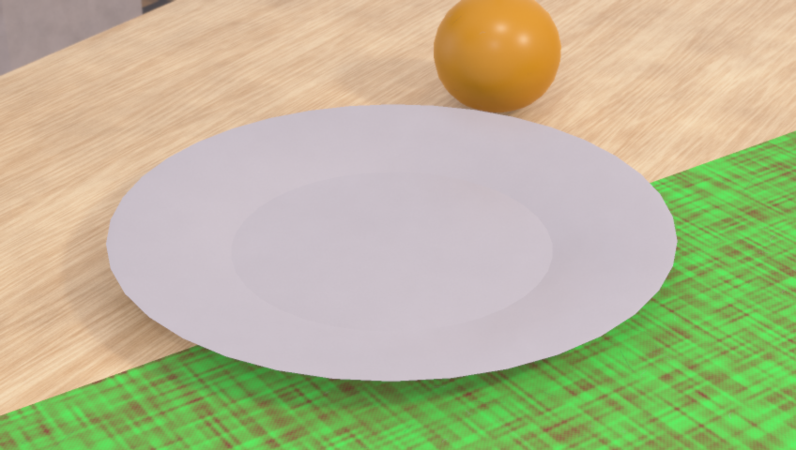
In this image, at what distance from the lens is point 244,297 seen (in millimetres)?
580

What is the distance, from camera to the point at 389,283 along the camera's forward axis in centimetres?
59.3

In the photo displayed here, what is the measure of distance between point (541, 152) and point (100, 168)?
0.219 meters

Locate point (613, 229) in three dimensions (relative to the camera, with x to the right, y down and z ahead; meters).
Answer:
(0.095, 0.002, 0.618)

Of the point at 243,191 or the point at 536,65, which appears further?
the point at 536,65

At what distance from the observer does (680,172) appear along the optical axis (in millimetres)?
695

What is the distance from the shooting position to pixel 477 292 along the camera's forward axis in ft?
1.927

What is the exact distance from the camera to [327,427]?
513mm

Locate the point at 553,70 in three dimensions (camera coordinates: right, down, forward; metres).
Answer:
(0.082, -0.081, 0.737)

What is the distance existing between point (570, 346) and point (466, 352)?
0.129ft

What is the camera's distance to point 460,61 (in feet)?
2.382

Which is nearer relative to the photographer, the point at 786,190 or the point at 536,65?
the point at 786,190

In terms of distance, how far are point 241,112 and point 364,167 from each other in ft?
0.344

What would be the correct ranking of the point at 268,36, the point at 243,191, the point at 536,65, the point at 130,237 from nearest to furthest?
the point at 130,237, the point at 243,191, the point at 536,65, the point at 268,36

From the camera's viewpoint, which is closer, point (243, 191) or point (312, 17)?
point (243, 191)

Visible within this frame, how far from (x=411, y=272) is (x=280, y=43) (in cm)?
28.9

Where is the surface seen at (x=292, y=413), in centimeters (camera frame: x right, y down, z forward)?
(-3.9, 7.0, 52.0)

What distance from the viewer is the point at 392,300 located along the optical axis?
582 mm

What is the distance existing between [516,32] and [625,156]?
0.277ft

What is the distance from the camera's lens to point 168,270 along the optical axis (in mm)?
587

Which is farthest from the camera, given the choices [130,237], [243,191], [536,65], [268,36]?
[268,36]

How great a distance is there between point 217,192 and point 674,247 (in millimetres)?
212

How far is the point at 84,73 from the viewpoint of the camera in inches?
31.81
